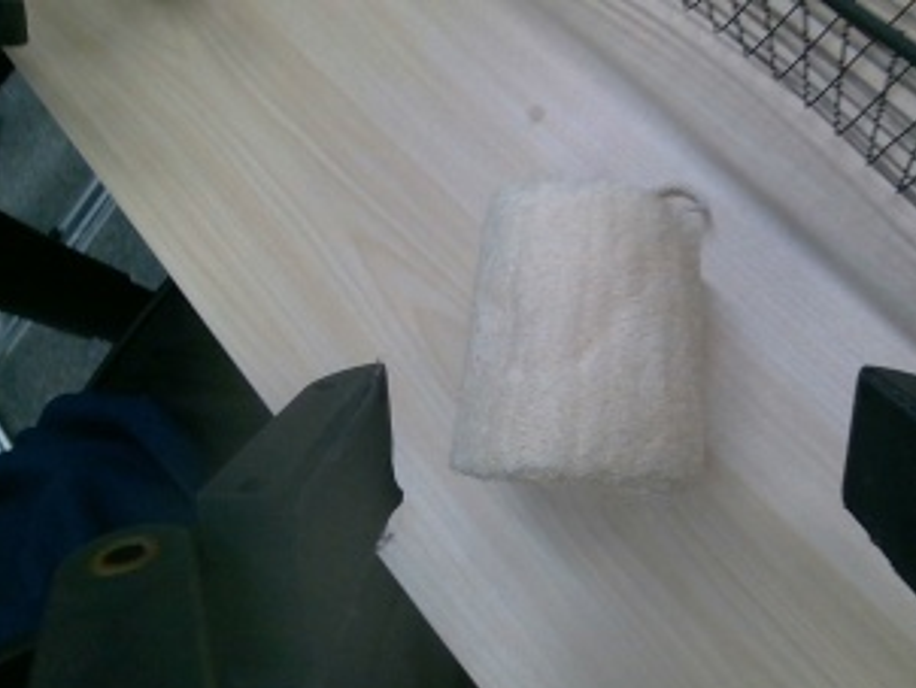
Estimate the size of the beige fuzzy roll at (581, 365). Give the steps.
Actual size ~ 7.4 cm
Edges: (576, 486), (589, 184)
Size in pixels = sqrt((589 - 576)**2 + (486 - 184)**2) = 302 px
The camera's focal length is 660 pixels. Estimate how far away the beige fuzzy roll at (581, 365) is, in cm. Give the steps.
Distance = focal length * actual size / size in pixels = 660 * 7.4 / 302 = 16.2 cm
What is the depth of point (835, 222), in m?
0.197
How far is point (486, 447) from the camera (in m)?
0.155
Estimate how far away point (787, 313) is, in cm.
19.8
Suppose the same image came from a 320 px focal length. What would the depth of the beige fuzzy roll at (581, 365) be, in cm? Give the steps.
Distance = focal length * actual size / size in pixels = 320 * 7.4 / 302 = 7.8 cm
